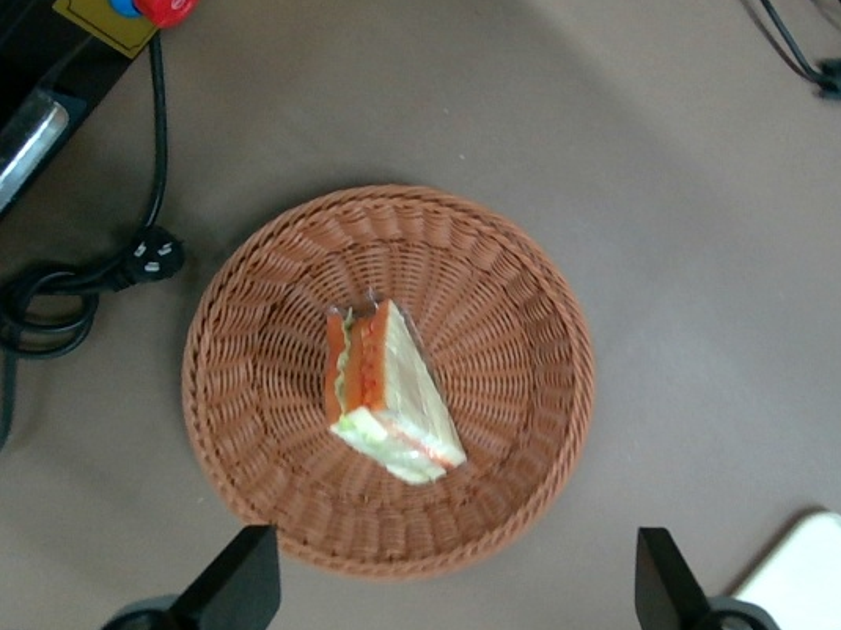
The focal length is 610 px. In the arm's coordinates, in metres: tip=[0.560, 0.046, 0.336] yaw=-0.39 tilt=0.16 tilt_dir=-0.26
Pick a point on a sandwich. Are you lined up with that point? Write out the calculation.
Sandwich: at (389, 395)
Going straight down, the gripper lands at: (426, 350)
Gap right in the image ≈ -0.026 m
Gap up in the image ≈ -0.010 m
Image right, in the arm's axes = (cos(yaw), sin(yaw)) = (cos(-0.39), sin(-0.39)) = (0.925, -0.380)
Image up, in the arm's axes = (-sin(yaw), cos(yaw)) = (0.380, 0.925)
Move = gap right × image right + gap up × image up = -0.026 × (0.925, -0.380) + (-0.010) × (0.380, 0.925) = (-0.028, 0.001) m
New position = tip + move = (0.560, 0.046) + (-0.028, 0.001) = (0.532, 0.047) m
Length of the move = √((-0.028)² + 0.001²) = 0.028 m
Lined up (within 0.02 m)? 0.028 ≥ 0.02, so no
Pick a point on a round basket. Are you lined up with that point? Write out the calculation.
Round basket: at (519, 476)
Going straight down, the gripper lands at: (426, 350)
Gap right in the image ≈ 0.070 m
Gap up in the image ≈ -0.104 m
Image right, in the arm's axes = (cos(yaw), sin(yaw)) = (cos(-0.39), sin(-0.39)) = (0.925, -0.380)
Image up, in the arm's axes = (-sin(yaw), cos(yaw)) = (0.380, 0.925)
Move = gap right × image right + gap up × image up = 0.070 × (0.925, -0.380) + (-0.104) × (0.380, 0.925) = (0.025, -0.123) m
New position = tip + move = (0.560, 0.046) + (0.025, -0.123) = (0.585, -0.077) m
Length of the move = √(0.025² + (-0.123)²) = 0.126 m
Lined up (within 0.02 m)? 0.126 ≥ 0.02, so no
